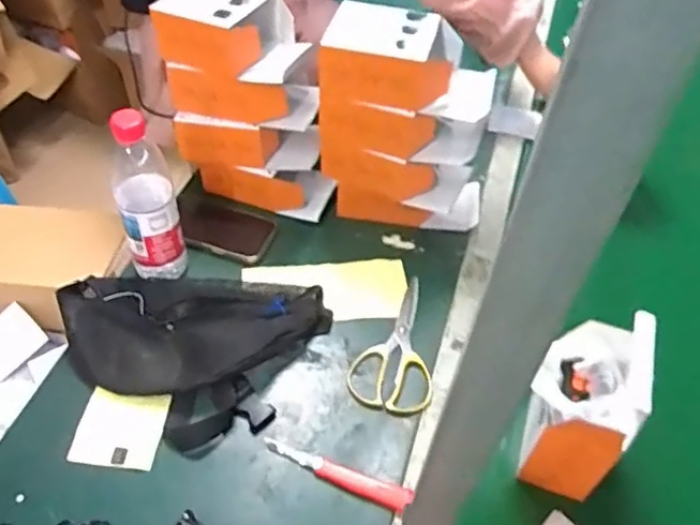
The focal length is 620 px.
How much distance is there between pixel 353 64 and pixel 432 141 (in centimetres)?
13.1

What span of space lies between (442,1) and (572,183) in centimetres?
81.3

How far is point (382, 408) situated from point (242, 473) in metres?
0.158

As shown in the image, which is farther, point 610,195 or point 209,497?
point 209,497

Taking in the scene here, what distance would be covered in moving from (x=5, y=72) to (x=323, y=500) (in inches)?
70.03

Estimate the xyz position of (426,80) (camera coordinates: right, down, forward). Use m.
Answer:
(0.080, -0.192, 0.663)

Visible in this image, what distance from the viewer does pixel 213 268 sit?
77.6 centimetres

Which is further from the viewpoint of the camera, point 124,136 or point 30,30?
point 30,30

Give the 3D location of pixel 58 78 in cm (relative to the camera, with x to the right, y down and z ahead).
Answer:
(-93.7, -59.1, 194.2)

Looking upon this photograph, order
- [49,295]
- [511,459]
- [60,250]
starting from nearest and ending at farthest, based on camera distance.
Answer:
[511,459] → [49,295] → [60,250]

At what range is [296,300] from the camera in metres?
0.720

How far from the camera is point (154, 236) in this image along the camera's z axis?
68.0 centimetres

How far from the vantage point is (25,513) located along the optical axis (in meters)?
0.568

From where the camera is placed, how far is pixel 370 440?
2.080 ft

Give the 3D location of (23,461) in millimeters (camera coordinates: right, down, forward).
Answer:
(-328, 200, 604)

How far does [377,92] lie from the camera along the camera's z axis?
677 millimetres

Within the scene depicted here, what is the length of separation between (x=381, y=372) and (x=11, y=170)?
1866 mm

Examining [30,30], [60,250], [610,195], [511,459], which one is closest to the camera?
[610,195]

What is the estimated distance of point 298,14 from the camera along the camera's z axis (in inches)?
33.27

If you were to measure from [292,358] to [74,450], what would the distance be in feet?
0.801

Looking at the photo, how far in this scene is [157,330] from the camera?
67.3 cm

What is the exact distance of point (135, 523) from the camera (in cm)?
56.3

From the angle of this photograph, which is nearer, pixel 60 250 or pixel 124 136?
pixel 124 136
